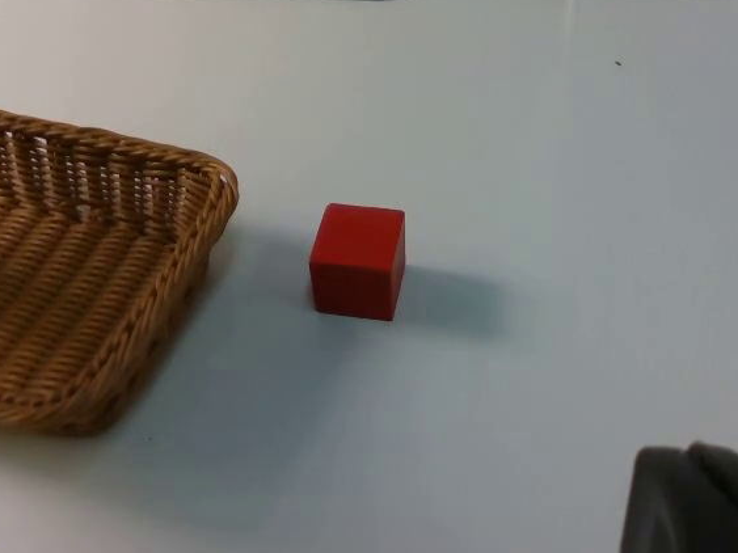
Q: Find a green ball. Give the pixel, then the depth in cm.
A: The camera can't see the green ball from here.
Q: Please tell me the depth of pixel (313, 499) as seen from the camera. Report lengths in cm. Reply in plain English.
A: Estimated at 41.9 centimeters.
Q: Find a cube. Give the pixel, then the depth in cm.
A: (359, 261), 46.0 centimeters
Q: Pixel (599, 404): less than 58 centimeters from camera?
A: Yes.
